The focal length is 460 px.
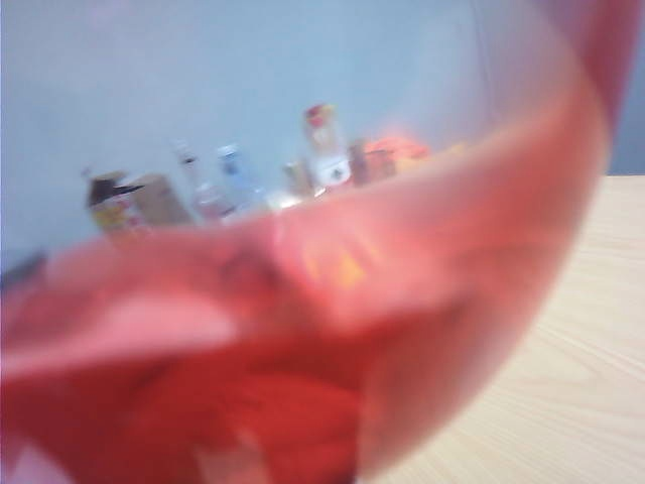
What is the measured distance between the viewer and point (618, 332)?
40.2 centimetres

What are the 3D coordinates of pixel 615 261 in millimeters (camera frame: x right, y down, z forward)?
(319, 23, 512)

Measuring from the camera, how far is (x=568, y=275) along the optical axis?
0.524m

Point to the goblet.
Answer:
(303, 334)

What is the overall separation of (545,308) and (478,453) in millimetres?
202

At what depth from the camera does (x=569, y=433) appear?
0.326 meters

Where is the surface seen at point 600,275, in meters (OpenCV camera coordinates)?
(0.294, 0.038, 0.498)

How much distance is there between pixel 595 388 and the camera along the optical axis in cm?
35.4

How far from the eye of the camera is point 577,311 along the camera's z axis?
455 mm

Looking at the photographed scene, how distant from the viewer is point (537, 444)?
32.9 centimetres

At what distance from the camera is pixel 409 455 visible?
370 mm

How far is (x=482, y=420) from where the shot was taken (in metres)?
0.373

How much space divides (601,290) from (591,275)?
0.038 metres
